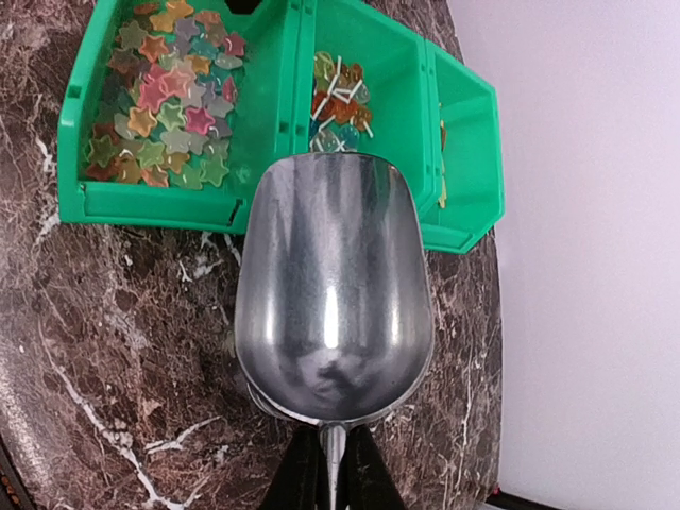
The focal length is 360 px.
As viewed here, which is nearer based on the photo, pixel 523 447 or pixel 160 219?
pixel 160 219

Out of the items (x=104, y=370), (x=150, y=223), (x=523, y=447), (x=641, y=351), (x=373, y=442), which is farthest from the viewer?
(x=523, y=447)

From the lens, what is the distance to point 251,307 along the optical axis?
0.343ft

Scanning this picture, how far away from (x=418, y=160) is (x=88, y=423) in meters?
0.32

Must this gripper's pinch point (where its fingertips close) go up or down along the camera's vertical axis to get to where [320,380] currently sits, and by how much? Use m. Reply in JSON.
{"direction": "up", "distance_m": 0.018}

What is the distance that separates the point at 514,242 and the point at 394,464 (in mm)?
426

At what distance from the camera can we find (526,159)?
0.55 metres

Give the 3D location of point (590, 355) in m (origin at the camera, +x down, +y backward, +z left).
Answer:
(0.174, -0.509, -0.455)

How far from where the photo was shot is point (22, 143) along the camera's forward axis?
7.25 inches

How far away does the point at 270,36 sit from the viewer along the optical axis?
213 mm

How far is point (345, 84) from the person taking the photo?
296 millimetres

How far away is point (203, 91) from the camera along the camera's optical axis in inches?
9.08

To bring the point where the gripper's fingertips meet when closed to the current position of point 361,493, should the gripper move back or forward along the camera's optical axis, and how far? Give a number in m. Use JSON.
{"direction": "back", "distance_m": 0.033}

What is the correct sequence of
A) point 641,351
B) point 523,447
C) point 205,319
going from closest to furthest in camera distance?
1. point 205,319
2. point 641,351
3. point 523,447

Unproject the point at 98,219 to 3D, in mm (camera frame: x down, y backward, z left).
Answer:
(-20, -177, 131)

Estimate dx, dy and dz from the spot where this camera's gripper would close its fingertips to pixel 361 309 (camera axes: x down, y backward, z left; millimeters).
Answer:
(-36, -10, -9)

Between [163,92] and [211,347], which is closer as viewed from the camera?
[163,92]

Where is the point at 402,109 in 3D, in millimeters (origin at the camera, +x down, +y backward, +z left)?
(-123, -288, -61)

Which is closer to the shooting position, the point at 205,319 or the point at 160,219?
the point at 160,219

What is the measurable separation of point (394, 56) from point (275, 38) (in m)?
0.12

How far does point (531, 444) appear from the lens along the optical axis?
2.007ft

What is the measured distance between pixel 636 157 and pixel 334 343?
0.59 m

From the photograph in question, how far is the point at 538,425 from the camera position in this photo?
0.60 m

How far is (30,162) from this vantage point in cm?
18.9

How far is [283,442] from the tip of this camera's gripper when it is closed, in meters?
0.26

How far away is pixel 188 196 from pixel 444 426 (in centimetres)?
48.8

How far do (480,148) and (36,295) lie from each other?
424 millimetres
